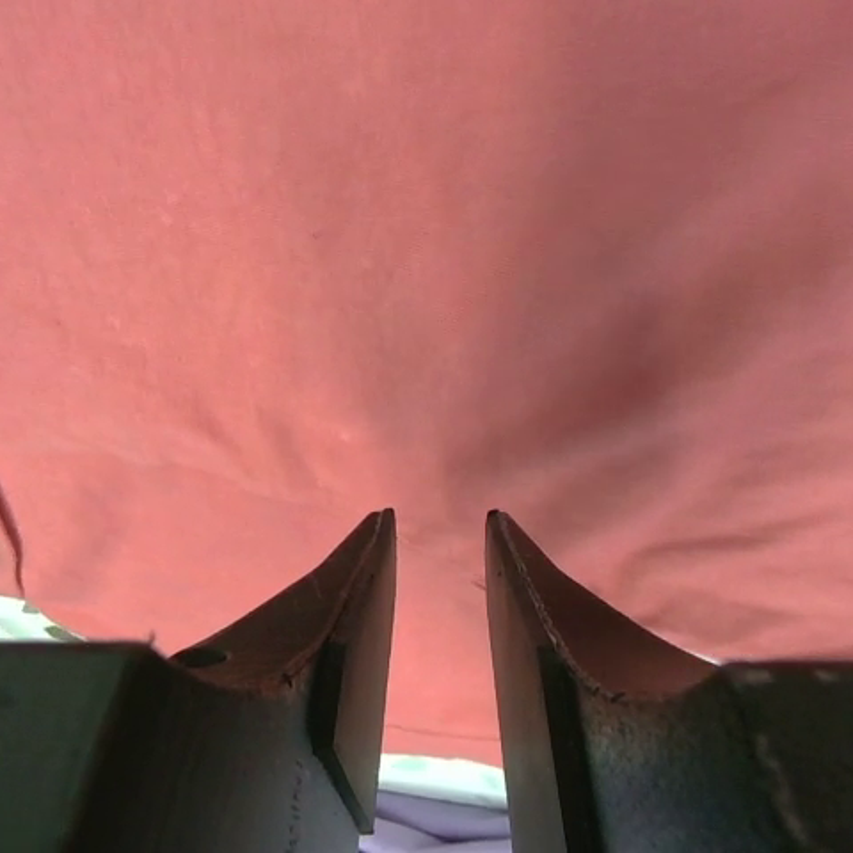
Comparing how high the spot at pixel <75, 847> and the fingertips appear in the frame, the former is lower.
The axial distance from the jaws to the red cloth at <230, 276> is 4 cm.
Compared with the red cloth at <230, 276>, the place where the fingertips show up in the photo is lower.
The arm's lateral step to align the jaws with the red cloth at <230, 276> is 5 cm to the left.
